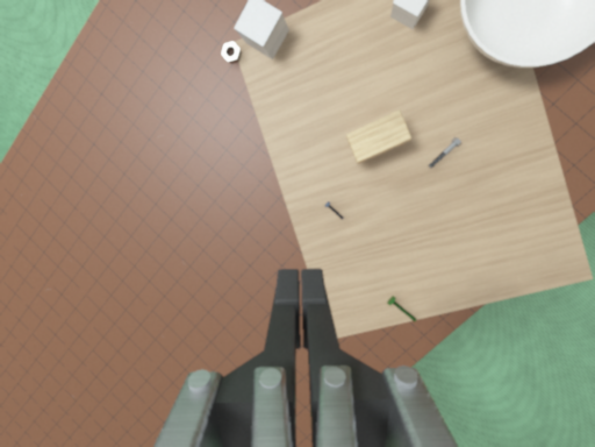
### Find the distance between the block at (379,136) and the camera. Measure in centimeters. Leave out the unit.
32.9

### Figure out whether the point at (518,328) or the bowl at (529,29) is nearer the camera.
bowl at (529,29)

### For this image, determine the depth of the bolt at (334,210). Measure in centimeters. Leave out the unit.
37.3

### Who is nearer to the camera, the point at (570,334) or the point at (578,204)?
point at (578,204)

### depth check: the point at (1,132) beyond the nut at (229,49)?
yes

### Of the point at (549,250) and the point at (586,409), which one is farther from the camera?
point at (586,409)

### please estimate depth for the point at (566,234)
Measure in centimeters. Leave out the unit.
33.6

